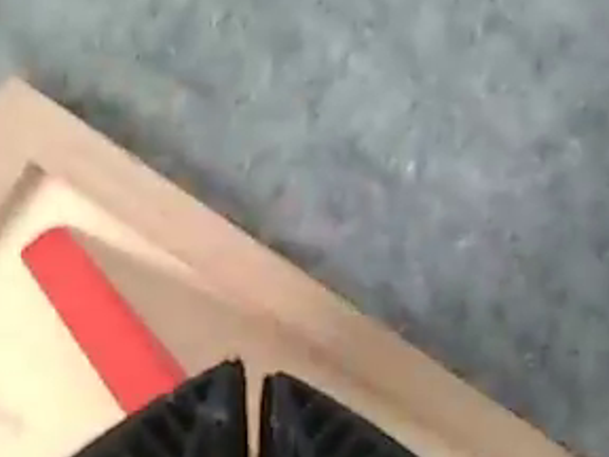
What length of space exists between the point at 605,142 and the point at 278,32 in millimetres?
63

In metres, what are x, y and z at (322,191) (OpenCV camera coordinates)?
(0.003, -0.006, 0.167)

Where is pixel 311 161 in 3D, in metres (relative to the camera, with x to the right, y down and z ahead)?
(0.001, -0.012, 0.166)

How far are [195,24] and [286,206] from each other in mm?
35

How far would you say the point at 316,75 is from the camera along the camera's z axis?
0.166 meters

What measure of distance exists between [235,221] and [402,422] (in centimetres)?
4.6

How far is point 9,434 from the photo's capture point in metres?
0.157

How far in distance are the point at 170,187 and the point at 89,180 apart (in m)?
0.013

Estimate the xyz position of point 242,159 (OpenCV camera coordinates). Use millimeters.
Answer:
(-11, -12, 165)

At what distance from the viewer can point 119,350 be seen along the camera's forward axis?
14.9 cm

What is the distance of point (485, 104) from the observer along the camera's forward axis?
6.71 inches

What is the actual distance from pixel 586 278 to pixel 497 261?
0.68 inches

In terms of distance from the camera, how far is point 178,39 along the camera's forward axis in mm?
163

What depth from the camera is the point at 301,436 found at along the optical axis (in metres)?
0.115

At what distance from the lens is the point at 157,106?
0.533 ft

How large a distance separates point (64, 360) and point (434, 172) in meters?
0.071

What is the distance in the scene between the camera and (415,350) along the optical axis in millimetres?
160

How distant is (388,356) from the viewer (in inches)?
6.30
